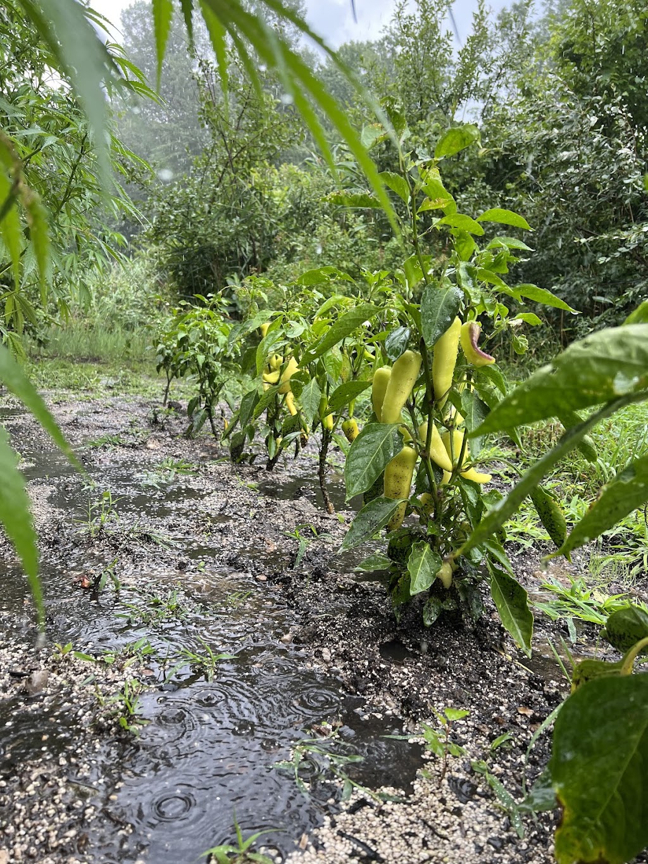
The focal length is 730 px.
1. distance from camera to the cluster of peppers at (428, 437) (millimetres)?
855
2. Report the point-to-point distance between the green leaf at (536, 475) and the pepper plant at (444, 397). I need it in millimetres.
445
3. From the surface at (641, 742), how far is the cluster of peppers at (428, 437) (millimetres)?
456
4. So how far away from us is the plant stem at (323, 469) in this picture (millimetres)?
1331
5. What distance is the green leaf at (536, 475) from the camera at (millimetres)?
394
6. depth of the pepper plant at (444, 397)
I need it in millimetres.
834
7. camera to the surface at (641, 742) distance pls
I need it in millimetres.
443
